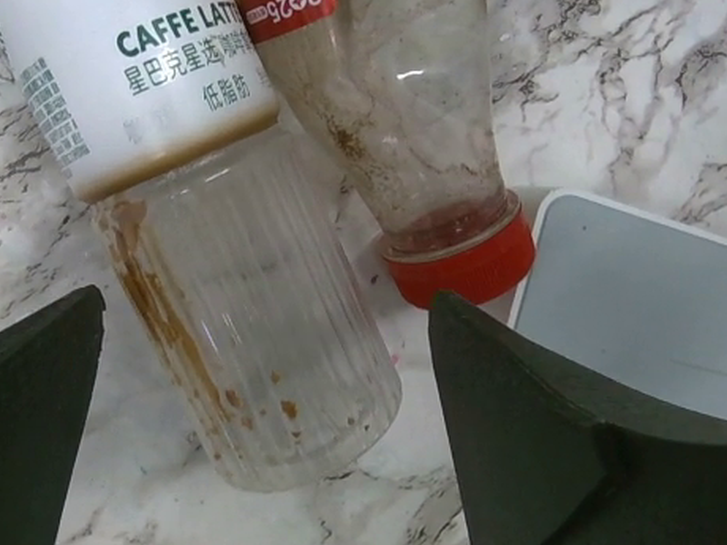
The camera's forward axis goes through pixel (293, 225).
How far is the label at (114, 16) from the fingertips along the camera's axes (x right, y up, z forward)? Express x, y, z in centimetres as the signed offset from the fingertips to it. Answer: (-2.7, 5.8, -3.2)
